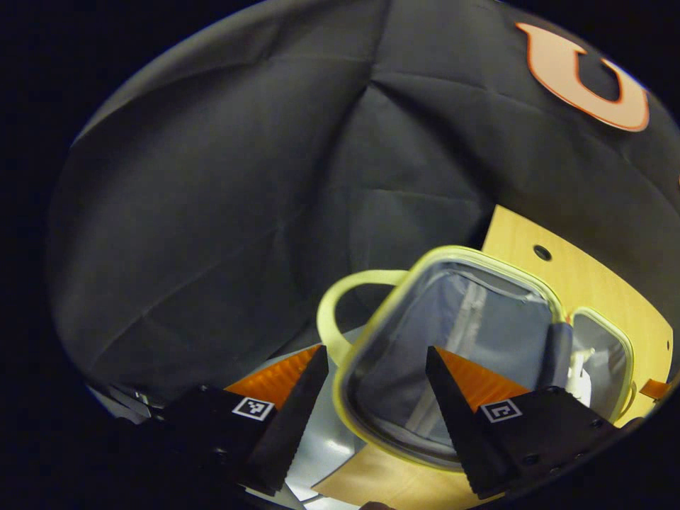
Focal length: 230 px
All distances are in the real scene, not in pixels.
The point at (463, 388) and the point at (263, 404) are 9.7 centimetres apart.
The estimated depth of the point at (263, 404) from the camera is 7.5 centimetres.
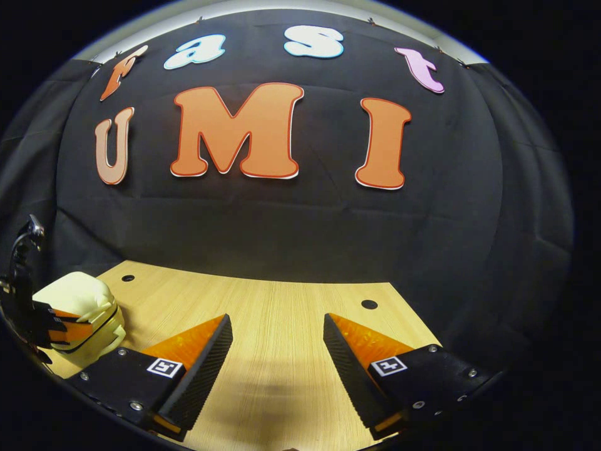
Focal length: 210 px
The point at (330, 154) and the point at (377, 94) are 26.1 centimetres apart.
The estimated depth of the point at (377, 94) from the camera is 40.2 centimetres.
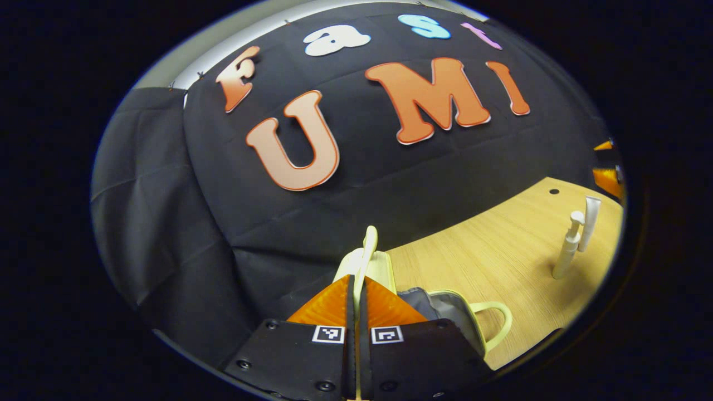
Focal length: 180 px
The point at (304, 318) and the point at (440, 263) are 50.1 centimetres apart.
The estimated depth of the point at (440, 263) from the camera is 46.4 centimetres.
